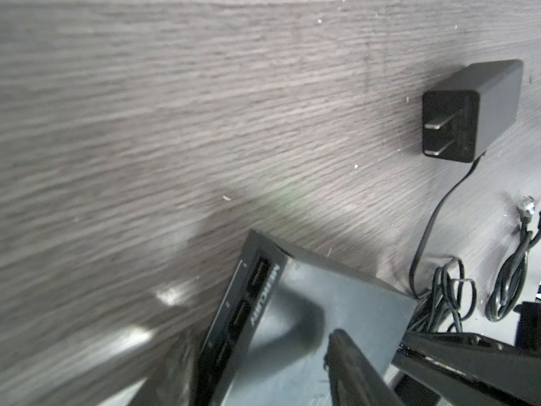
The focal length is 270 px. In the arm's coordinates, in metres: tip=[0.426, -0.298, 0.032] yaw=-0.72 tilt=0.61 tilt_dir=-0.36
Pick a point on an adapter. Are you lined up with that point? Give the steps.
Adapter: at (472, 103)
Where the gripper would land if it went straight down: (258, 349)
Offset right in the picture ≈ 0.112 m
Offset up in the picture ≈ 0.080 m
Picture right, in the arm's axes = (cos(yaw), sin(yaw)) = (cos(-0.72), sin(-0.72)) = (0.752, -0.659)
Picture up, in the arm's axes = (-sin(yaw), cos(yaw)) = (0.659, 0.752)
Move = offset right · picture right + offset up · picture up = 0.112 · (0.752, -0.659) + 0.080 · (0.659, 0.752) = (0.137, -0.014) m
Target = tip + move = (0.426, -0.298) + (0.137, -0.014) = (0.563, -0.312) m
Distance to move = √(0.137² + (-0.014)²) = 0.138 m
Lined up (within 0.02 m)? 0.138 ≥ 0.02, so no
